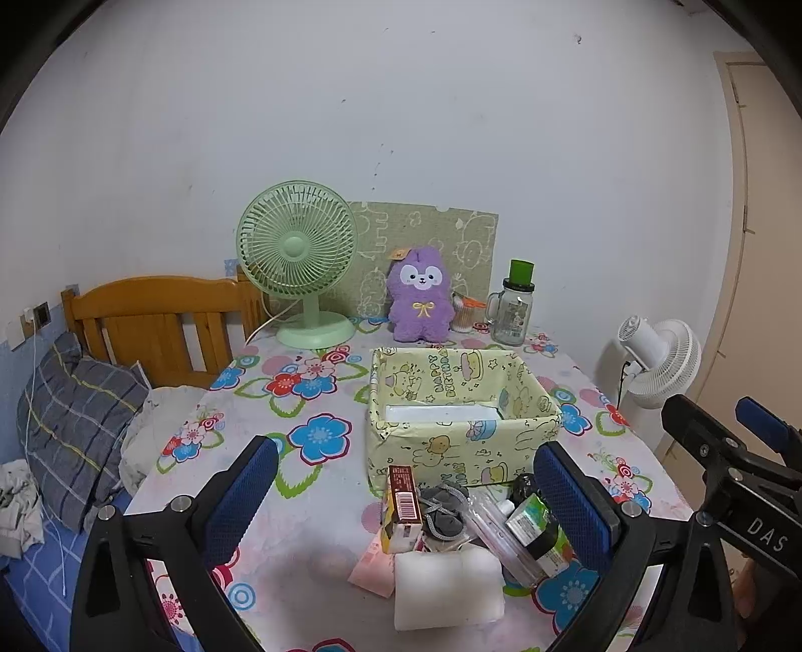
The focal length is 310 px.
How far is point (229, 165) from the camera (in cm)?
56.6
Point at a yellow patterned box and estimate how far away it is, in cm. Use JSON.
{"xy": [461, 406], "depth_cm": 43.2}
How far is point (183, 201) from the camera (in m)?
0.585
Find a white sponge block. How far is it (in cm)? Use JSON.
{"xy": [446, 587], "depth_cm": 18.9}
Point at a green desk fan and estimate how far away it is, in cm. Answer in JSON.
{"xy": [298, 261], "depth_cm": 47.5}
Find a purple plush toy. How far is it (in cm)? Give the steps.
Position in the image: (418, 301)
Edges: (392, 297), (450, 293)
Span in the image = sqrt((450 - 392)^2 + (297 - 293)^2) = 58 px
True span ≈ 12.5 cm
Distance from the camera = focal length * true span / span in the image = 310 * 12.5 / 58 = 66.8 cm
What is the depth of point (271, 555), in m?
0.220
